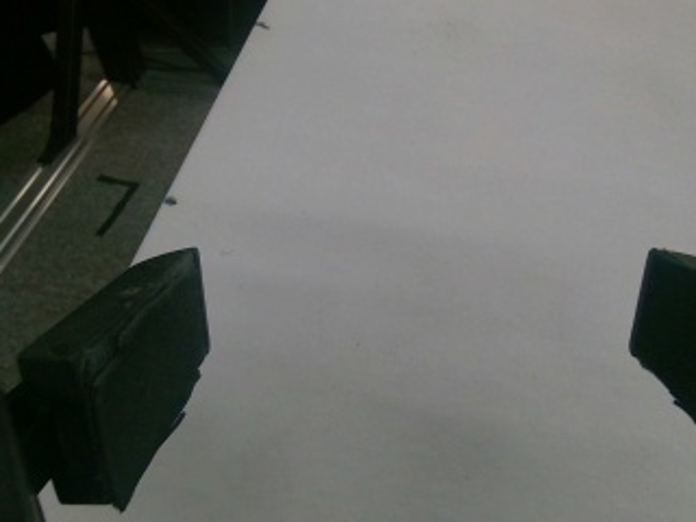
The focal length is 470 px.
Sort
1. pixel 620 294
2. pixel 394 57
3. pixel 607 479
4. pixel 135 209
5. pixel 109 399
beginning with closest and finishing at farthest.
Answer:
1. pixel 109 399
2. pixel 607 479
3. pixel 620 294
4. pixel 394 57
5. pixel 135 209

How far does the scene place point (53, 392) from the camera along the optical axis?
0.06m

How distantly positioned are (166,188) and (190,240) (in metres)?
1.01

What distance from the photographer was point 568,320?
0.14 meters

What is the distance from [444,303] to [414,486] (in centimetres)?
5.4

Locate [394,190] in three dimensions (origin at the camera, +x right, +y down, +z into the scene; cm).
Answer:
(1.8, -2.6, 17.5)

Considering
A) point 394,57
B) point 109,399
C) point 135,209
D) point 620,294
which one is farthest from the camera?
point 135,209

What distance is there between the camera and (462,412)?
0.411 feet

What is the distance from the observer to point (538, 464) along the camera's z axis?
118mm

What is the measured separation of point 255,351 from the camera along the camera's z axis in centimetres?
13.3

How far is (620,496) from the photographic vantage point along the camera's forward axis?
0.11m

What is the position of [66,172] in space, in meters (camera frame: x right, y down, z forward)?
(-0.636, -0.200, 1.093)

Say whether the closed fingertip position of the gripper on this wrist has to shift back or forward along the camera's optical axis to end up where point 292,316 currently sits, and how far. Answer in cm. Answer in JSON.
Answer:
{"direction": "forward", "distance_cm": 2.7}

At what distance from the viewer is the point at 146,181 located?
109.6 centimetres

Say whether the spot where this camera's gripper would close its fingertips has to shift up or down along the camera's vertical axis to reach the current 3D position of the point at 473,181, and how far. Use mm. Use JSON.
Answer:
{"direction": "up", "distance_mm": 38}

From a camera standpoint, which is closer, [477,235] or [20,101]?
[477,235]

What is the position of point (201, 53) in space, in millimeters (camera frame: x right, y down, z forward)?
(-348, -495, 1138)

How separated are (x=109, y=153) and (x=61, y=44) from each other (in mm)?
247

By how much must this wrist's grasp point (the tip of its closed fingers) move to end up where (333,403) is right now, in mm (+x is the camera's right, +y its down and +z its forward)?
(-19, 30, 12)

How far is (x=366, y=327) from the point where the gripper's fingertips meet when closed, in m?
0.03

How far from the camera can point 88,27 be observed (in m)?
1.15

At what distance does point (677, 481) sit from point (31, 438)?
0.14m

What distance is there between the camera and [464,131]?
199 mm

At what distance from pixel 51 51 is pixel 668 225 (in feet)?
4.26

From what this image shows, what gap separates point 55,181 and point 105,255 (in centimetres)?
25.8

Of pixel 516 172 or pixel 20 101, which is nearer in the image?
pixel 516 172

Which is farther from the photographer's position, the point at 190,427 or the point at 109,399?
the point at 190,427
